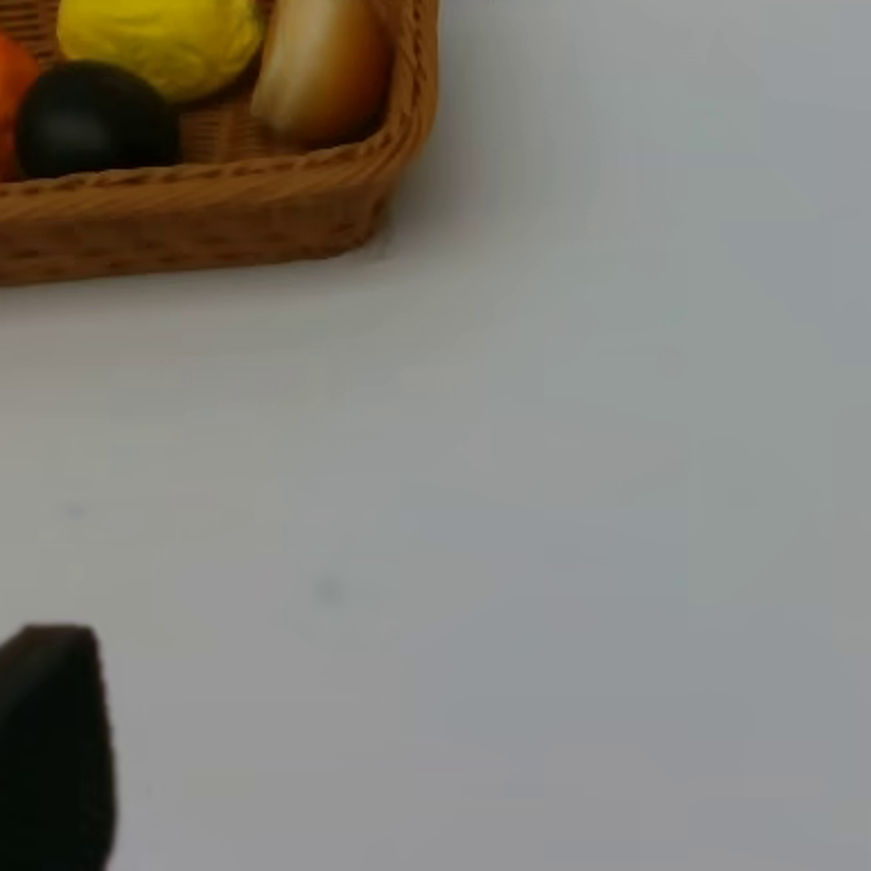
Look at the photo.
- end effector to the dark brown basket located at (251, 199) axial: 37.9 cm.
